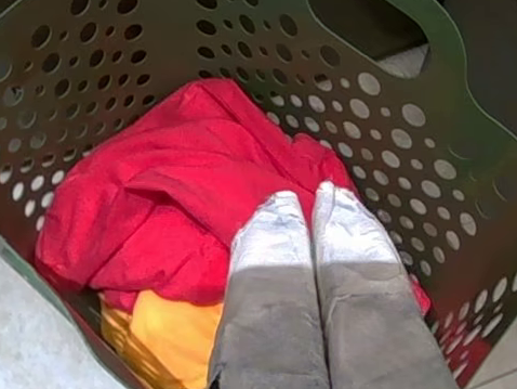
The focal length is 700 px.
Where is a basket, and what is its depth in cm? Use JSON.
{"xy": [168, 8], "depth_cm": 56.4}
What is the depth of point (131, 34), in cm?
58.3
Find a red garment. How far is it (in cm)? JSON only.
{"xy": [154, 206], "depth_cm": 56.9}
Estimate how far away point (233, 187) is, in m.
0.563
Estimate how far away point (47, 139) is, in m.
0.575
